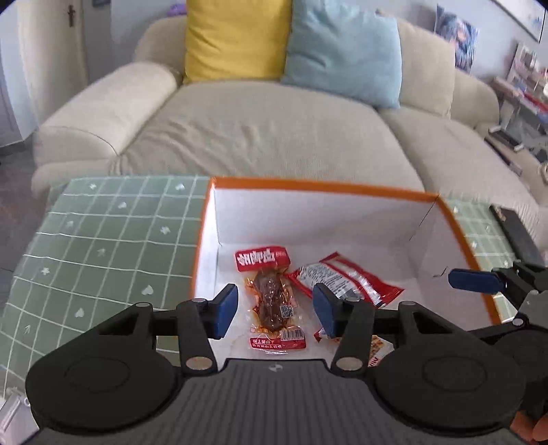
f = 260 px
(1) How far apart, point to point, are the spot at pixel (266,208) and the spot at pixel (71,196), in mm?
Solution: 392 millimetres or so.
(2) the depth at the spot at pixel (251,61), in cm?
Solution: 77.1 centimetres or so.
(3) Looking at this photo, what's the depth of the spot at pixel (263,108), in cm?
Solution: Approximately 63.2 centimetres.
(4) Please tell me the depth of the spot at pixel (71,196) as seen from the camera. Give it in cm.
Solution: Maybe 37.4 centimetres.
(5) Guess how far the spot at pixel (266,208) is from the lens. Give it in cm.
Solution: About 29.5 centimetres from the camera.
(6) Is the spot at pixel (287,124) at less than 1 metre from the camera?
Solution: yes
